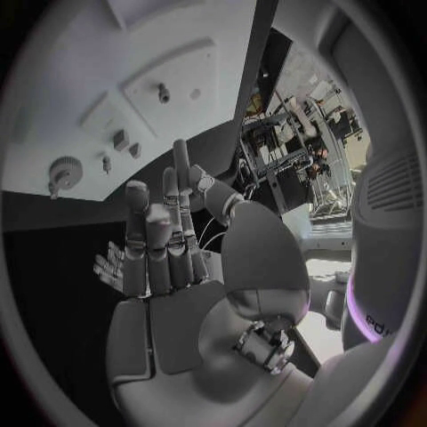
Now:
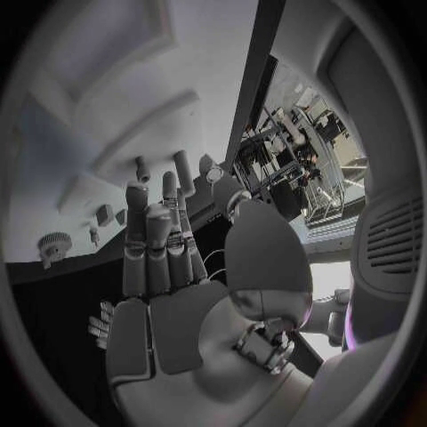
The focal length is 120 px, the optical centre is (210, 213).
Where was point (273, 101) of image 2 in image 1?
[286, 88]
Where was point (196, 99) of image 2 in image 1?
[213, 44]
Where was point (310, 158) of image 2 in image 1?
[320, 153]
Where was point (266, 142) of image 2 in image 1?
[276, 127]
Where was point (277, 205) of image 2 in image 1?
[283, 191]
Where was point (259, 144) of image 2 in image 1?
[269, 128]
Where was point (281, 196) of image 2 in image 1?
[287, 180]
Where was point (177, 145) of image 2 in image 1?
[194, 83]
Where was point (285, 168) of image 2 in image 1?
[293, 154]
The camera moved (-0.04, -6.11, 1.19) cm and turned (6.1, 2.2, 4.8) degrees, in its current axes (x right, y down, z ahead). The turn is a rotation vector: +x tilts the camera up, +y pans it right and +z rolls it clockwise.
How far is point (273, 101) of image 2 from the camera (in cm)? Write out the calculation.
Same point in image 1: (286, 88)
Lens distortion: too large to triangulate
Depth by eye: about 130.4 cm
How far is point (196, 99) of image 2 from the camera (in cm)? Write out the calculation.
Same point in image 1: (213, 44)
Lens distortion: too large to triangulate
Depth by eye: about 8.4 cm
